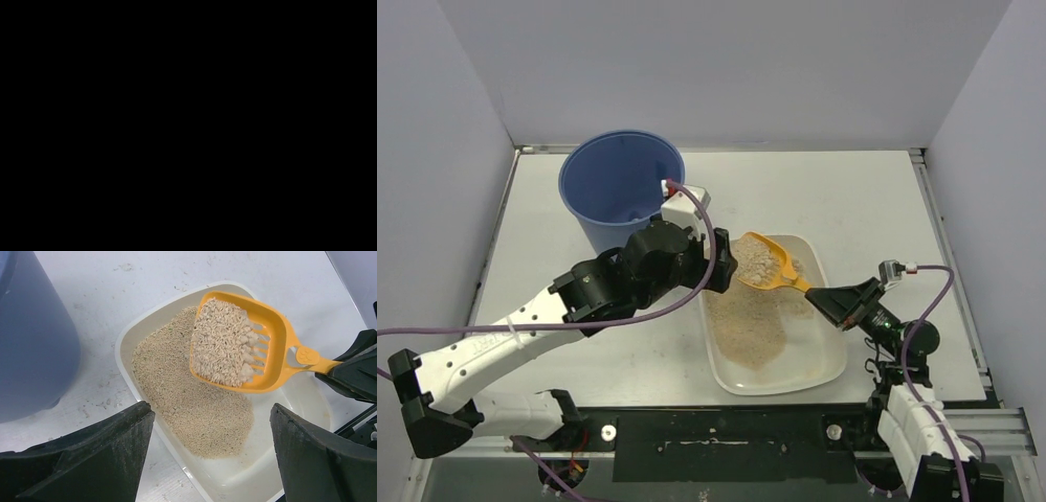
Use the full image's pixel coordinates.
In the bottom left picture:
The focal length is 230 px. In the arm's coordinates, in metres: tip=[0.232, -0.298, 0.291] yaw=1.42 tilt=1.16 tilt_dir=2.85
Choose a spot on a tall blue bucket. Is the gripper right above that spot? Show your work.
Tall blue bucket: at (27, 346)
Spot straight below the gripper: (169, 426)
Error right in the image ≈ -0.144 m
Error up in the image ≈ 0.056 m
Image right, in the arm's axes = (cos(yaw), sin(yaw)) = (cos(1.42), sin(1.42)) = (0.150, 0.989)
Image up, in the arm's axes = (-sin(yaw), cos(yaw)) = (-0.989, 0.150)
Move = error right · image right + error up · image up = -0.144 · (0.150, 0.989) + 0.056 · (-0.989, 0.150) = (-0.077, -0.134) m
Target = tip + move = (0.232, -0.298) + (-0.077, -0.134) = (0.155, -0.432) m
Length of the move = √((-0.077)² + (-0.134)²) = 0.155 m
Lined up (within 0.02 m)? 0.155 ≥ 0.02, so no
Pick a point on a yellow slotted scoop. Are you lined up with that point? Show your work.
Yellow slotted scoop: at (277, 330)
Spot straight below the gripper: (169, 426)
Error right in the image ≈ 0.098 m
Error up in the image ≈ 0.103 m
Image right, in the arm's axes = (cos(yaw), sin(yaw)) = (cos(1.42), sin(1.42)) = (0.150, 0.989)
Image up, in the arm's axes = (-sin(yaw), cos(yaw)) = (-0.989, 0.150)
Move = error right · image right + error up · image up = 0.098 · (0.150, 0.989) + 0.103 · (-0.989, 0.150) = (-0.087, 0.112) m
Target = tip + move = (0.232, -0.298) + (-0.087, 0.112) = (0.145, -0.186) m
Length of the move = √((-0.087)² + 0.112²) = 0.142 m
Lined up (within 0.02 m)? 0.142 ≥ 0.02, so no
